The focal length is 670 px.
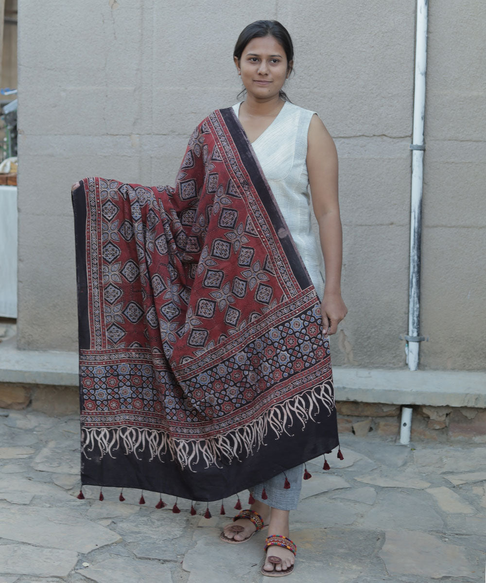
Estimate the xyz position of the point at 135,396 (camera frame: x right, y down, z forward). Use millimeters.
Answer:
(-417, 407, 2621)

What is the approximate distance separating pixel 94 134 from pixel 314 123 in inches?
72.9

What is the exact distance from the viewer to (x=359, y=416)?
12.2 ft

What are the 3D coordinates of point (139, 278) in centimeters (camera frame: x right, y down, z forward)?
(-40, -5, 259)

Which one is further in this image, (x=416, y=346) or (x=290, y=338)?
(x=416, y=346)

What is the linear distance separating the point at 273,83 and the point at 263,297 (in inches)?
29.5

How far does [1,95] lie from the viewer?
7449 mm

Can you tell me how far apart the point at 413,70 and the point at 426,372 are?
5.35 ft

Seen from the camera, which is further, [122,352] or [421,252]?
[421,252]

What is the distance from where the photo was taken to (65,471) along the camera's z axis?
3.22 meters

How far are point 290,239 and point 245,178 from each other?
264mm

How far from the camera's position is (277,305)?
7.68ft

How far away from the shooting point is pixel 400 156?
3.62 m

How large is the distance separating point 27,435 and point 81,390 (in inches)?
49.1

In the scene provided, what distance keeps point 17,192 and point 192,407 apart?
2.09 metres

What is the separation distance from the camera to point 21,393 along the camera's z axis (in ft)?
12.9

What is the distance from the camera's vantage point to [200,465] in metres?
2.51

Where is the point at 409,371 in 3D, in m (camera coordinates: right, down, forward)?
(0.93, 0.44, 3.74)

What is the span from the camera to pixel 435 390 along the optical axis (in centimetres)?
354

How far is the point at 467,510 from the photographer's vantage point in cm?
288

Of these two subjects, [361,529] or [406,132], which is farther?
[406,132]
